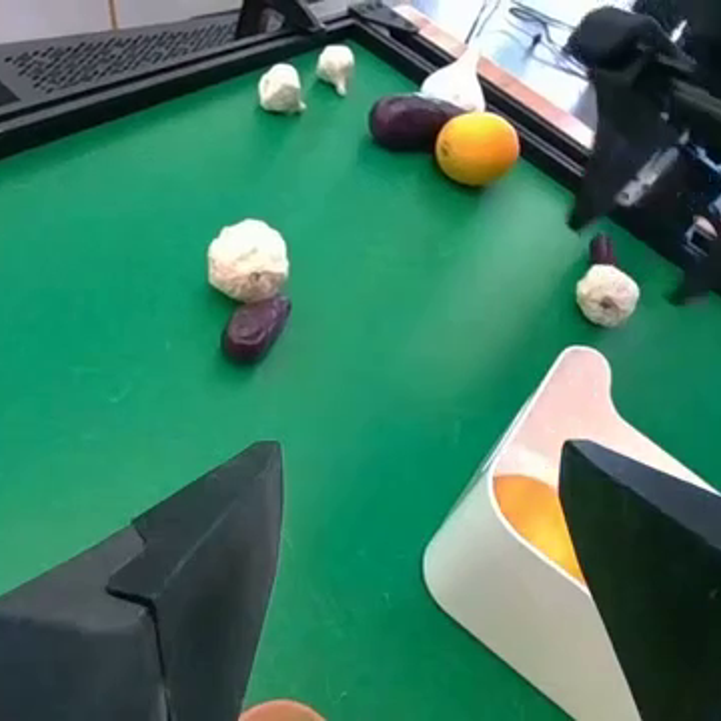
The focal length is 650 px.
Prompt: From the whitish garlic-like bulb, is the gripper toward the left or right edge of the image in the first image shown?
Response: left

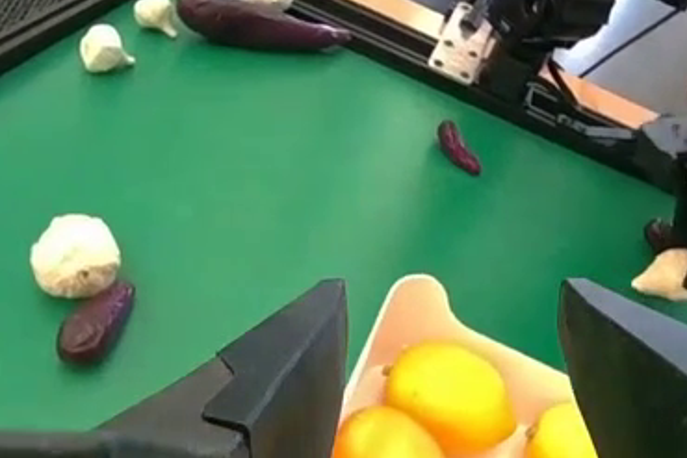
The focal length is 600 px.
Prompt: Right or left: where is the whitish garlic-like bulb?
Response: right

